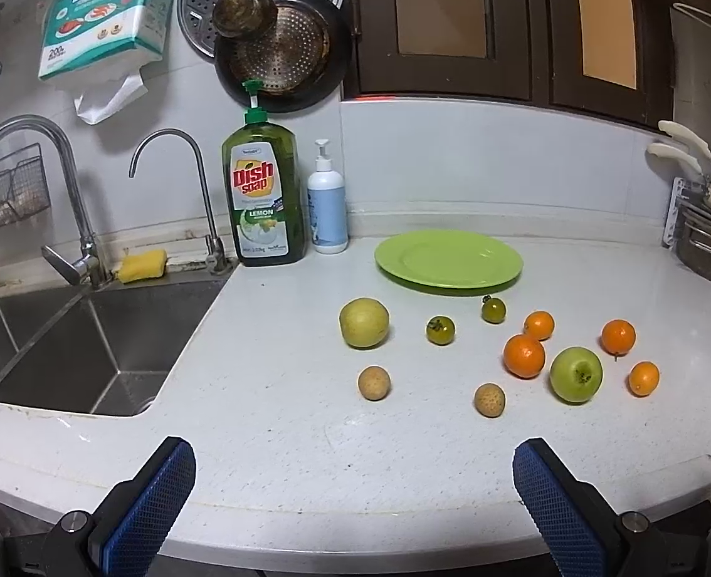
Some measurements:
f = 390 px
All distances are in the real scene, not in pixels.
Going straight from the spot at 365,9 to the spot at 182,269 covers 0.59 m.
Comparing how far the spot at 209,420 and the spot at 81,398 are from the camera, the farther is the spot at 81,398.
In this image, the spot at 365,9 is behind the spot at 623,377 by roughly 0.26 m.
Comparing the spot at 245,366 and the spot at 182,269, the smaller distance from the camera belongs to the spot at 245,366.
